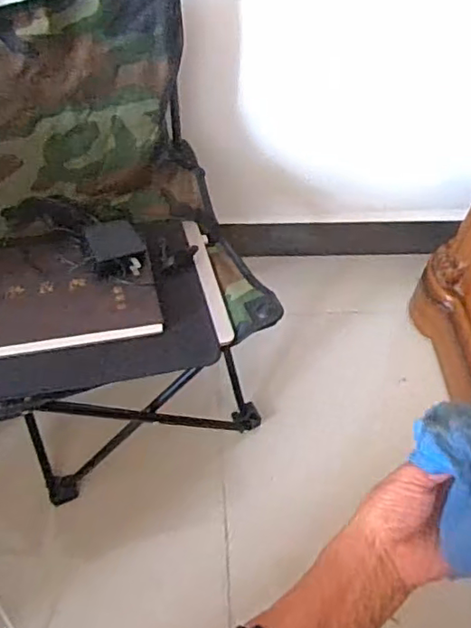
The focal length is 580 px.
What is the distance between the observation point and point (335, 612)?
1.460 ft

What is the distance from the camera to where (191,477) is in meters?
0.88

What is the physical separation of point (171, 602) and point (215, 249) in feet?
1.57

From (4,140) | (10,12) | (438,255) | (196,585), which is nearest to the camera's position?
(10,12)

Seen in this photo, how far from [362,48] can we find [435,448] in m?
0.68

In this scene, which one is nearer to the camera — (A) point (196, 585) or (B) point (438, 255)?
(A) point (196, 585)

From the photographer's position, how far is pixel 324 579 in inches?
17.96

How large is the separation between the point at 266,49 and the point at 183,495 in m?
0.68

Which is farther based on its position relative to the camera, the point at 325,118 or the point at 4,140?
the point at 325,118

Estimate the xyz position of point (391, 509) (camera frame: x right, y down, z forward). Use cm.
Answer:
(12.2, 14.9, 47.8)

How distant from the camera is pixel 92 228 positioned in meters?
0.69

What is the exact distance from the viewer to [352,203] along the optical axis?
1.01 m

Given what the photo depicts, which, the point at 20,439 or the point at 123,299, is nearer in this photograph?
the point at 123,299

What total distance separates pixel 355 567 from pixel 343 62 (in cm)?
74.8

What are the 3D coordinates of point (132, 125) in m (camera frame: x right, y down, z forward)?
(-0.137, -0.253, 0.733)

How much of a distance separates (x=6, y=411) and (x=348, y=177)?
2.214 feet

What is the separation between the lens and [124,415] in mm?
752

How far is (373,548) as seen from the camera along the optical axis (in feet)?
1.54

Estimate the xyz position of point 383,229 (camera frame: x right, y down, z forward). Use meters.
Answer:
(0.264, -0.158, 1.039)

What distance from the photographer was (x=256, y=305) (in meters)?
0.68

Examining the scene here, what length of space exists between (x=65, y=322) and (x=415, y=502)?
1.299 feet

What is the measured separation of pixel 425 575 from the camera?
0.47 metres

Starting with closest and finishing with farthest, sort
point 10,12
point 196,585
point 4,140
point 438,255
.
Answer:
point 10,12 → point 4,140 → point 196,585 → point 438,255
